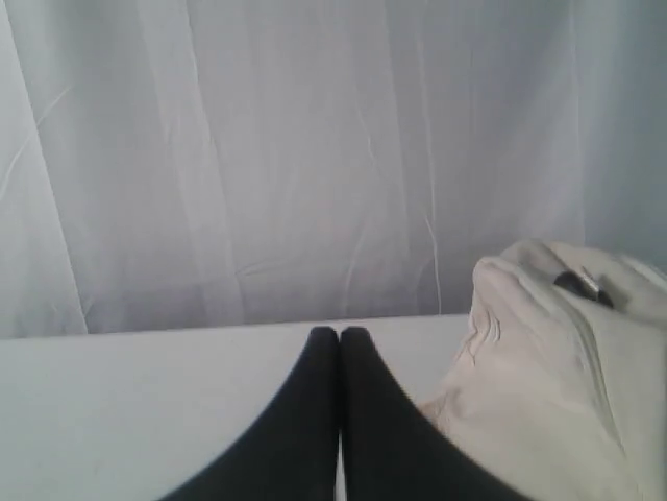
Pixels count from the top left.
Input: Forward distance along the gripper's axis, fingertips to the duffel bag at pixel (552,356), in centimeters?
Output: around 14.9 centimeters
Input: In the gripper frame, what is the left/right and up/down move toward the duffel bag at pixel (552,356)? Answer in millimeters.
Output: right: 124 millimeters, down: 100 millimeters
